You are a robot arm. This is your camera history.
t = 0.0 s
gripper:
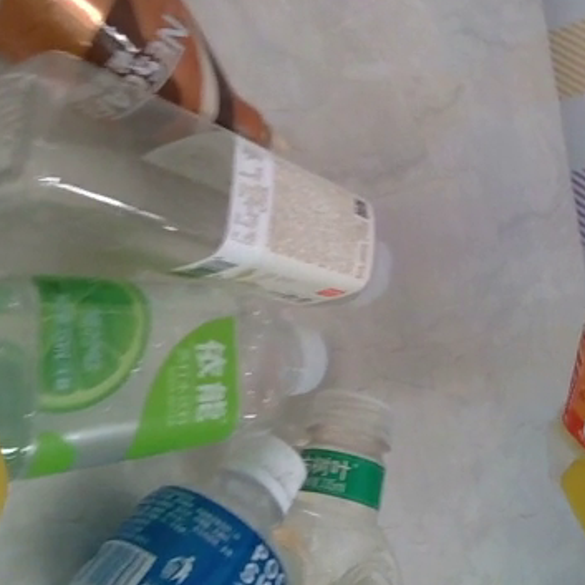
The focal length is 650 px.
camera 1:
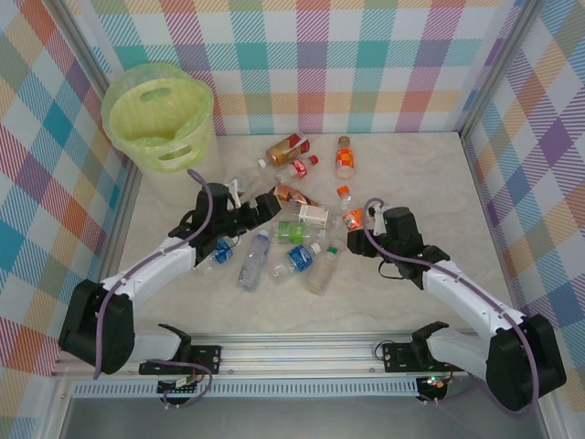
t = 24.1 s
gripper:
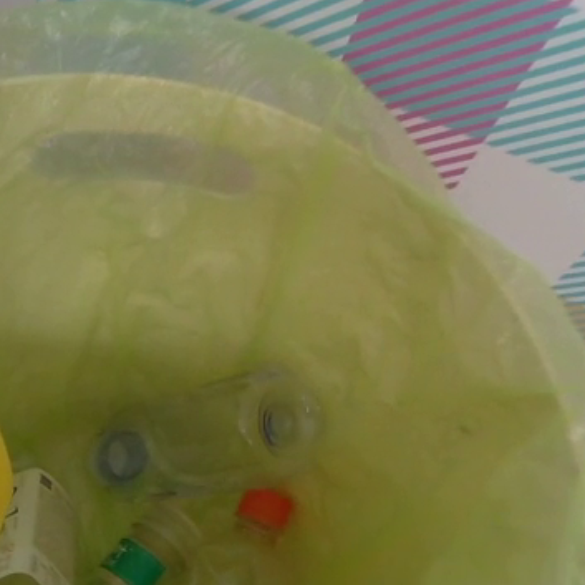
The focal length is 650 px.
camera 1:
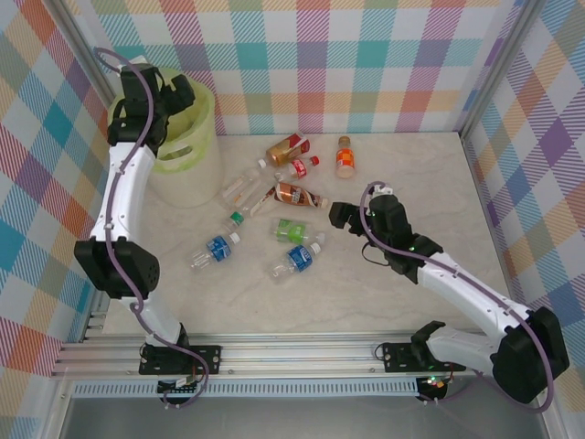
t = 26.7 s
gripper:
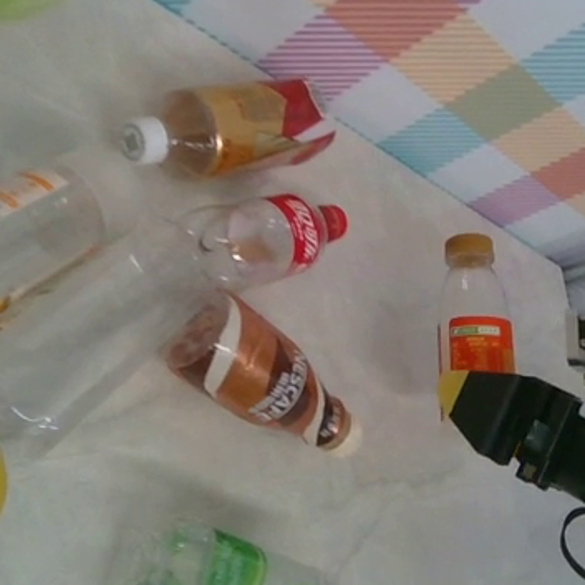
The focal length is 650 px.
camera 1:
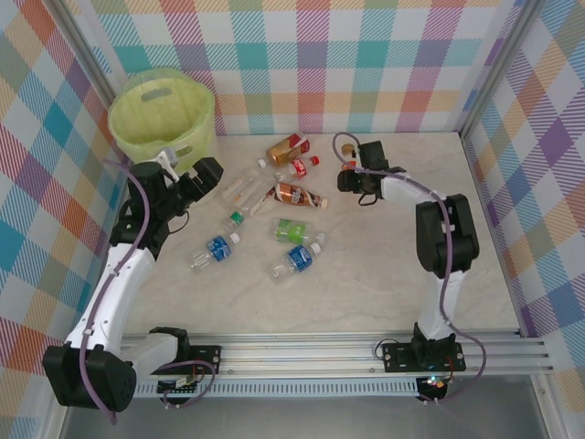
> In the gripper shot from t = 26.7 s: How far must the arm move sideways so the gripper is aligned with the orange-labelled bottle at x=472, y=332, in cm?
11.3 centimetres to the right
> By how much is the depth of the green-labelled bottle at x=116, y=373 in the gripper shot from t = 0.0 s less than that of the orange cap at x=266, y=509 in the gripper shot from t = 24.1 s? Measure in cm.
20.0 centimetres
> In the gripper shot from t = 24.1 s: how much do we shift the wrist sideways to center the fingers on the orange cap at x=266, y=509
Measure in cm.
3.4 centimetres to the left
